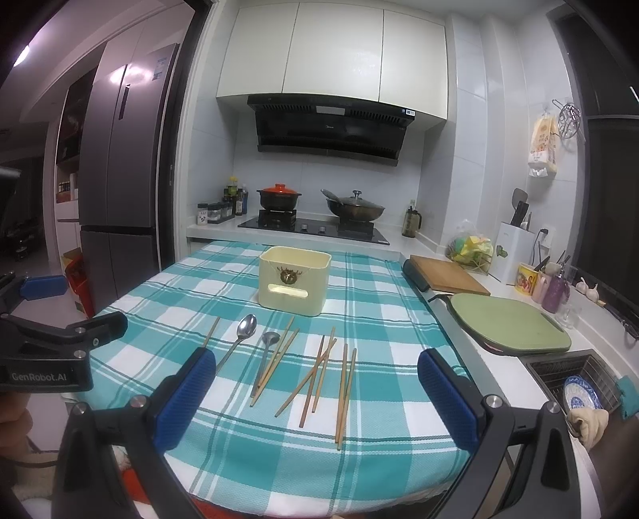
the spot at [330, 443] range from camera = 0.27 meters
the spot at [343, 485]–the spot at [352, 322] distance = 0.39 meters
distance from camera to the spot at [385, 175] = 1.44 meters
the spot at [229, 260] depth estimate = 0.86 meters
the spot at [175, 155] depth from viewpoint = 0.88 meters
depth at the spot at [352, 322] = 0.57 meters
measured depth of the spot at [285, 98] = 1.01 meters
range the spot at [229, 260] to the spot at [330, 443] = 0.74 meters
